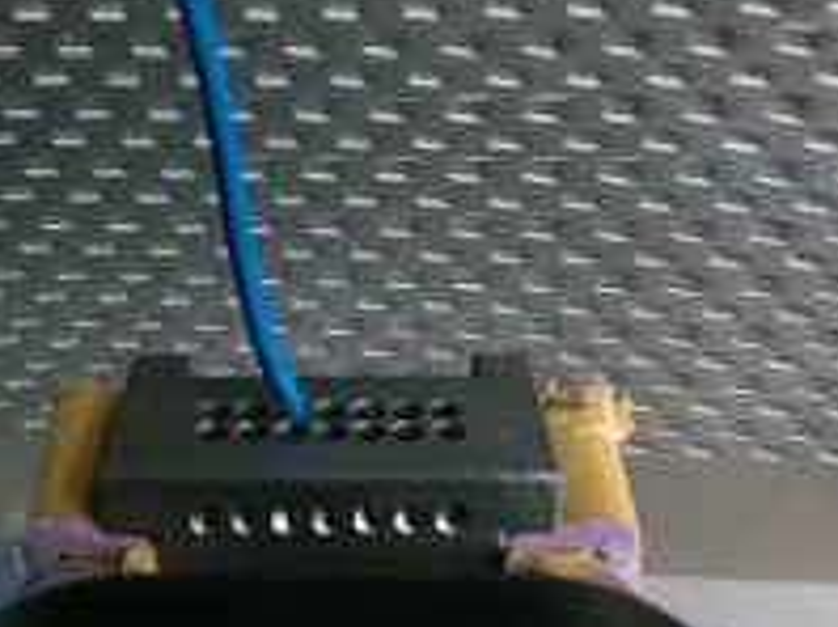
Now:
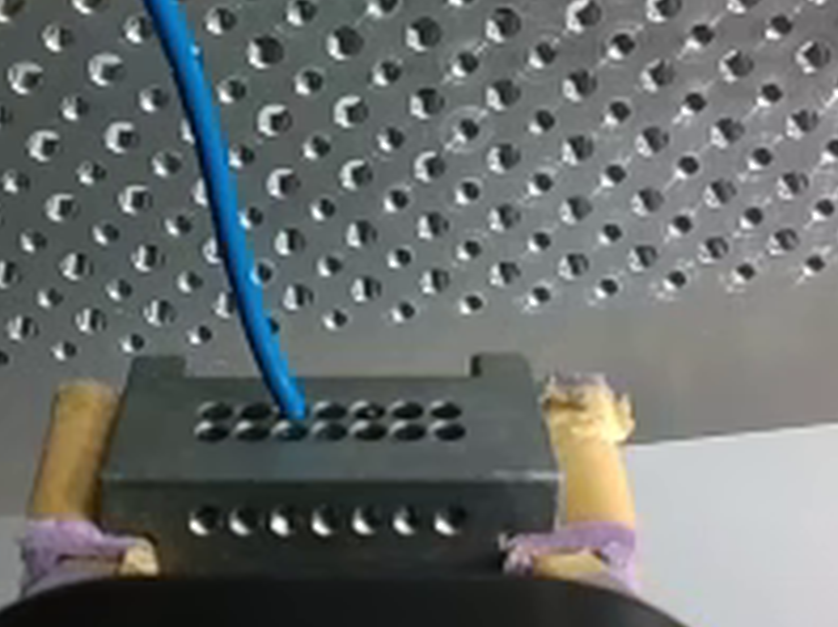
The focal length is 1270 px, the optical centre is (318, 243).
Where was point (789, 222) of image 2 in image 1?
out of view
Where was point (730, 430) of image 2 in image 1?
out of view
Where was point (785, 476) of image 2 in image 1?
out of view
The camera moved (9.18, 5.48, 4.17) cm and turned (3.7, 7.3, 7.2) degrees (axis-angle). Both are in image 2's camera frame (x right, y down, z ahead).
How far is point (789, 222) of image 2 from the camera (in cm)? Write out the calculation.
Match in image 1: out of view, so can't triangulate
Depth ≈ 36.1 cm
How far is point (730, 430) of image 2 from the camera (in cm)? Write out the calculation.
Match in image 1: out of view, so can't triangulate
Depth ≈ 41.1 cm
